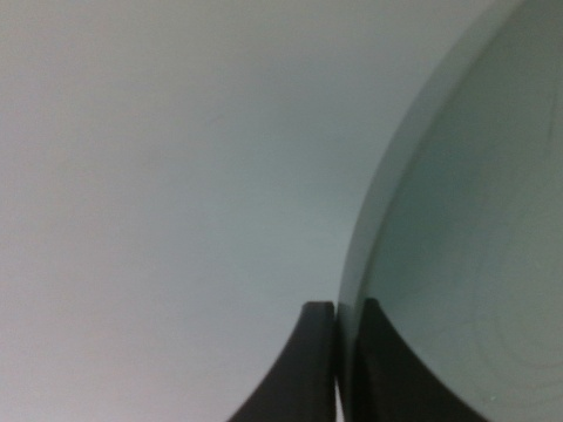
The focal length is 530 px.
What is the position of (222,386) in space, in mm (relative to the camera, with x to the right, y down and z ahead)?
(-23, 69, 211)

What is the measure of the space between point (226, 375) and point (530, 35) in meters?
0.16

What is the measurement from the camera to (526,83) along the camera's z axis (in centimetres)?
11.2

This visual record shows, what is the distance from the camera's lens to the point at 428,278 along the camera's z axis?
0.13 metres

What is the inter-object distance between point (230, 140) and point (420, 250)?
9.2 cm

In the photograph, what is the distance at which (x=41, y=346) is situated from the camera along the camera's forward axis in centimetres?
20.0

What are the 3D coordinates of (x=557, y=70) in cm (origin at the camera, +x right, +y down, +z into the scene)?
(6.0, -3.1, 11.2)

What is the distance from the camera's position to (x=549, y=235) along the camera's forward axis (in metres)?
0.13

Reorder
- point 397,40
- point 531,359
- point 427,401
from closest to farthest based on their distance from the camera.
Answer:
point 427,401 → point 531,359 → point 397,40

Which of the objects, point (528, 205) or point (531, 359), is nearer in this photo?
point (528, 205)

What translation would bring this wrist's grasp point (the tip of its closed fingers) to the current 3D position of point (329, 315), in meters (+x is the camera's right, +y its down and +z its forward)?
(-0.004, -0.008, -0.013)

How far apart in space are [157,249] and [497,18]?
0.479 feet

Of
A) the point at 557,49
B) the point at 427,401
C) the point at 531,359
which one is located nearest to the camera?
the point at 427,401

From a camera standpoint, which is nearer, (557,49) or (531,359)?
(557,49)

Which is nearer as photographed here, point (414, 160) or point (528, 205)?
point (528, 205)

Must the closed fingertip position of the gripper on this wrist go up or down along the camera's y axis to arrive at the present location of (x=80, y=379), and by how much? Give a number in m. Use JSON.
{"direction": "down", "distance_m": 0.033}

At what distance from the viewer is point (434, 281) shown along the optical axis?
5.08 inches

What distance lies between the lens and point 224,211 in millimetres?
197

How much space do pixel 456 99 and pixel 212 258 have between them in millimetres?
106

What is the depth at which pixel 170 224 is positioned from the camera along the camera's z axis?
0.645ft

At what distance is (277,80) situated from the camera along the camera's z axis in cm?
18.9

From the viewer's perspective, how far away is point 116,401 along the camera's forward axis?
0.21 metres

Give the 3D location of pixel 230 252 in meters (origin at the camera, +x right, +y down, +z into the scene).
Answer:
(-0.019, 0.016, 0.199)

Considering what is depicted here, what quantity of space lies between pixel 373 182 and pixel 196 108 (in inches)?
2.70

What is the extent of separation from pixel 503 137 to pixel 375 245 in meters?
0.09

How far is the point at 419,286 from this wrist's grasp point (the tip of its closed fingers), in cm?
2.5

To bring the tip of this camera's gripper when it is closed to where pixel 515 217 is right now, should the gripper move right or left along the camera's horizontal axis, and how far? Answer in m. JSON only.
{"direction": "right", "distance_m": 0.044}
